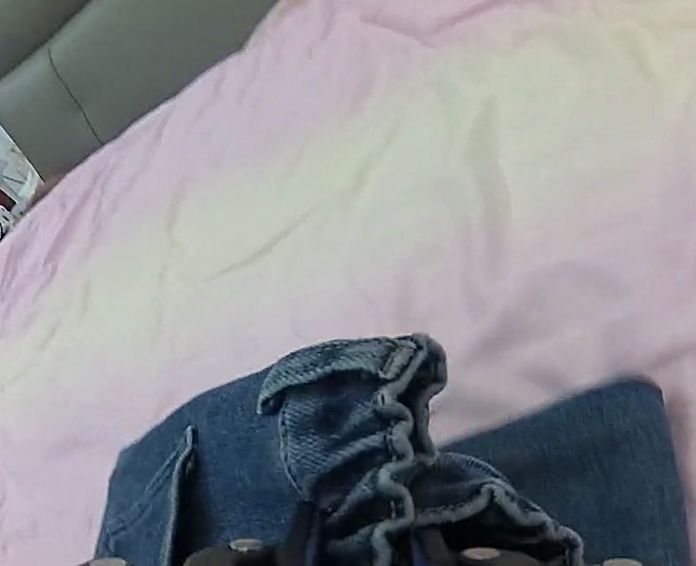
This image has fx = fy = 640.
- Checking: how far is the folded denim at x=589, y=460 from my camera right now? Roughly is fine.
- 23 cm.
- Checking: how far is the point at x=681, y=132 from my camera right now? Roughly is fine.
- 31 cm.
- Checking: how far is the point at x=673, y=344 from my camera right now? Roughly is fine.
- 24 cm.
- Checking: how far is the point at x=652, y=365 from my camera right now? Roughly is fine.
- 25 cm.
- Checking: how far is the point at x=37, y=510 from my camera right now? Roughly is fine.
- 50 cm.
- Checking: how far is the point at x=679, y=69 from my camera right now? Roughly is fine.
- 34 cm.
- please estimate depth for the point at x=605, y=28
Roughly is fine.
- 40 cm.
